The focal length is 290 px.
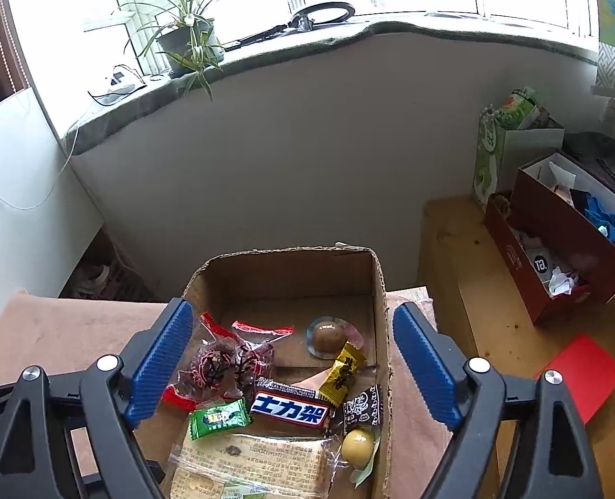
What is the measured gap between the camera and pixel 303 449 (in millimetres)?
164

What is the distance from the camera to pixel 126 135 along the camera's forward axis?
58.8cm

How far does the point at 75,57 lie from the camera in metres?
0.577

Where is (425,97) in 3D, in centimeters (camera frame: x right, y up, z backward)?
(25.9, 31.8, -53.4)

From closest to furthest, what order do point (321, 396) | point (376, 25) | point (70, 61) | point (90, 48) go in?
point (321, 396) → point (376, 25) → point (70, 61) → point (90, 48)

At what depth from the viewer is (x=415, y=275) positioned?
932 millimetres

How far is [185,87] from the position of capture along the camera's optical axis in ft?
1.692

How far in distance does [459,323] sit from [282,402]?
0.475 m

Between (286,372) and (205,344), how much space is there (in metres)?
0.073

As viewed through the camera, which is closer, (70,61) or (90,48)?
(70,61)

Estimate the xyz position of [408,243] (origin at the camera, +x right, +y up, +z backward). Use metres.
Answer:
(0.299, 0.016, -0.834)

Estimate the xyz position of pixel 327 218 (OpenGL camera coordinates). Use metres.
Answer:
(0.052, 0.082, -0.769)

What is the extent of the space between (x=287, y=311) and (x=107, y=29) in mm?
1355

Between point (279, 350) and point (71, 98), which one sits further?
point (71, 98)

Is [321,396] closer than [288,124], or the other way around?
[321,396]

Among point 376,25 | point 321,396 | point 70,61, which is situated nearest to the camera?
point 321,396

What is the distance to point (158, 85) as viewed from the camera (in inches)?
20.95

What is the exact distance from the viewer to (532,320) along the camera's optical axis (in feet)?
1.402

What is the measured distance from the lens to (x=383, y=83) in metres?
0.518

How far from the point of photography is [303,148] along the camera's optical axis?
2.061ft

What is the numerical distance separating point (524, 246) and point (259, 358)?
0.540 m

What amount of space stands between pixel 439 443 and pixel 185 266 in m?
0.907

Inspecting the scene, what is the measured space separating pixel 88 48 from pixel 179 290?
97.7 centimetres
